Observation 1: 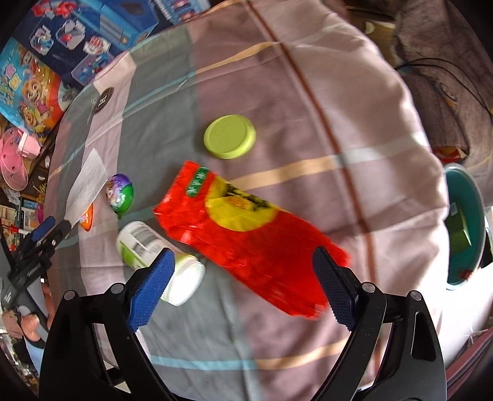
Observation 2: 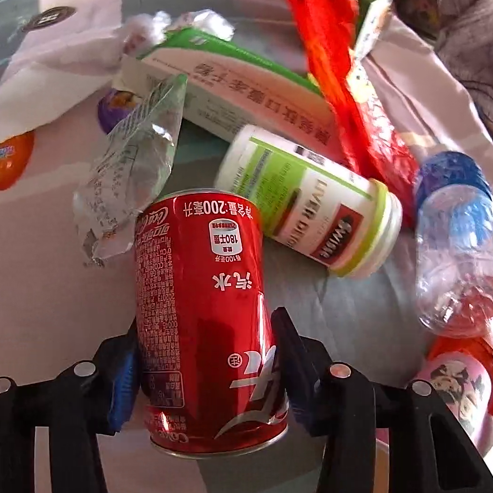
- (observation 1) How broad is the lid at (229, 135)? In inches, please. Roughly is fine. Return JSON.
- {"result_in": 2}
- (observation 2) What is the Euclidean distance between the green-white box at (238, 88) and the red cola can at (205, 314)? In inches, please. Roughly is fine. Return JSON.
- {"result_in": 5}
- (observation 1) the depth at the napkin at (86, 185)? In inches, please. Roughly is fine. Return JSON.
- {"result_in": 10}
